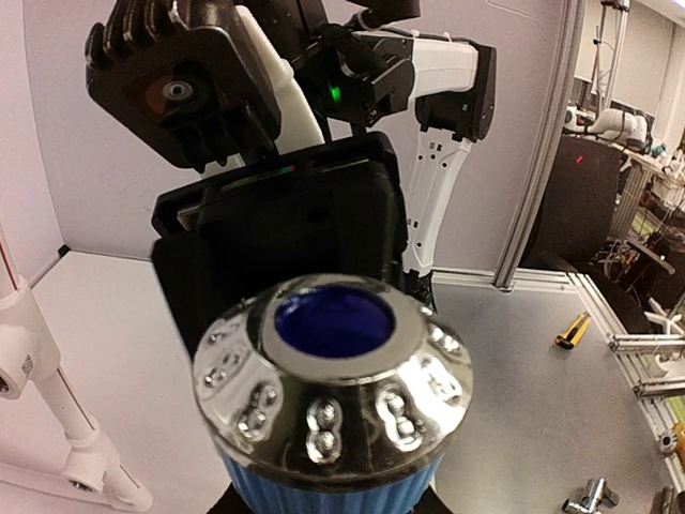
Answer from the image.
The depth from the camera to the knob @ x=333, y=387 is 53 mm.
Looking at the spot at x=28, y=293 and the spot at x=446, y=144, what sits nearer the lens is the spot at x=28, y=293.
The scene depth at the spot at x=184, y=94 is 71 mm.
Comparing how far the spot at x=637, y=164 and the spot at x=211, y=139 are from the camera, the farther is the spot at x=637, y=164.
